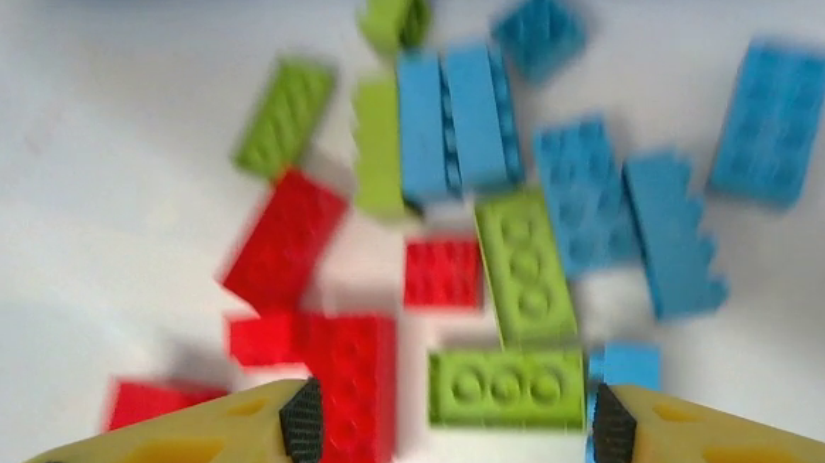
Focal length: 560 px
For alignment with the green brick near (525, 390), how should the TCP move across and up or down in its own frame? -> 2.8 centimetres to the right, 9.5 centimetres down
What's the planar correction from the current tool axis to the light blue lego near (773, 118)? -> 12.4 centimetres to the right, 0.7 centimetres up
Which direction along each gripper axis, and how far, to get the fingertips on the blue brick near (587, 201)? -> 5.3 centimetres to the right, 2.7 centimetres down, 13.6 centimetres forward
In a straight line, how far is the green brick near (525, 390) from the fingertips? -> 14.1 centimetres
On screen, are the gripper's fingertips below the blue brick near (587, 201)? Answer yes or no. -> Yes
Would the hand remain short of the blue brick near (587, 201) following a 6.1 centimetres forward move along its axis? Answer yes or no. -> Yes
